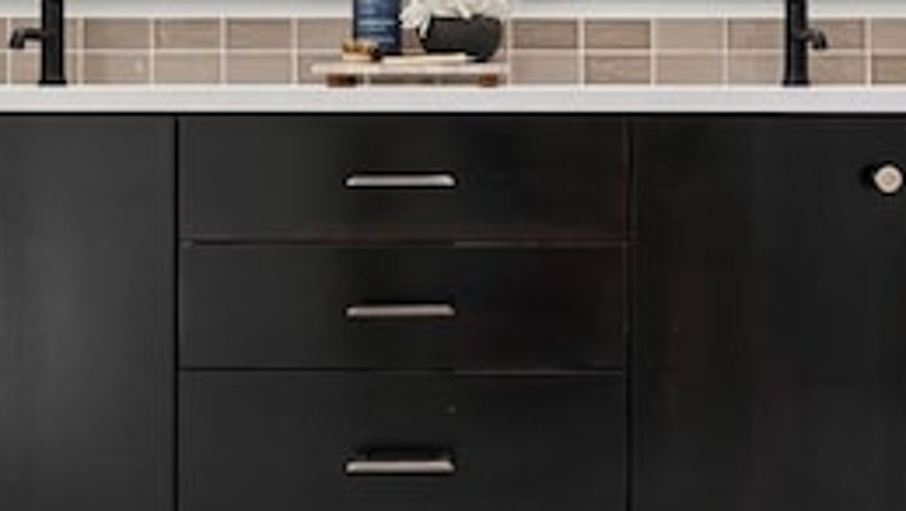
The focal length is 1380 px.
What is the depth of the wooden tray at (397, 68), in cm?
206.1
